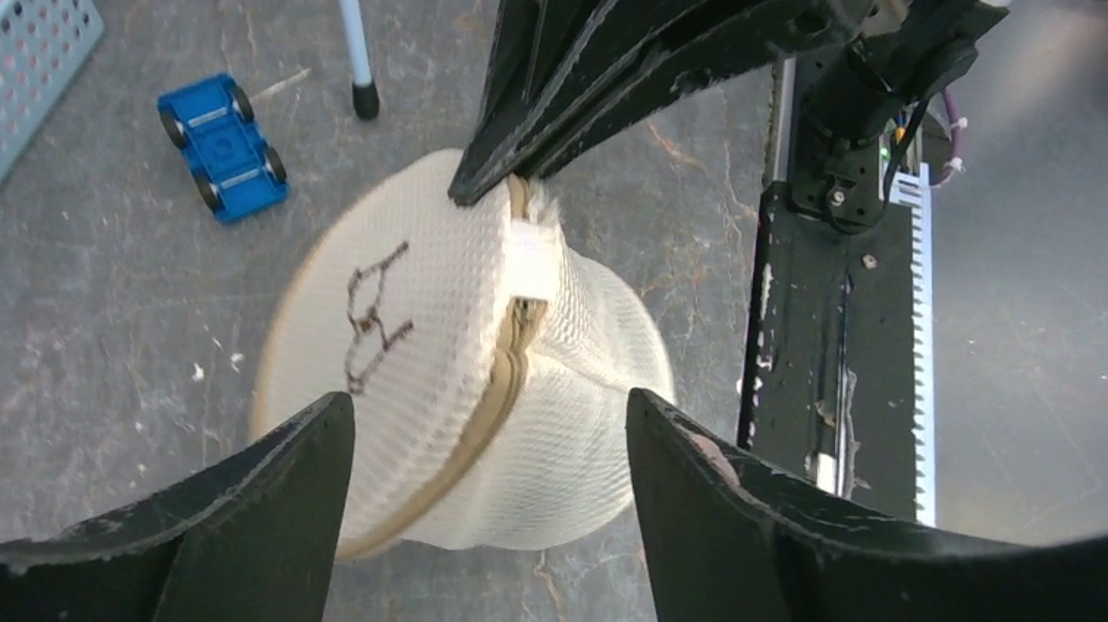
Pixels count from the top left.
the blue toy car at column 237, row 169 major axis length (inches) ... 4
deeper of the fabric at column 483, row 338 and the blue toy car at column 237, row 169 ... blue toy car
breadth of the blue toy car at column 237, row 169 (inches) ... 2
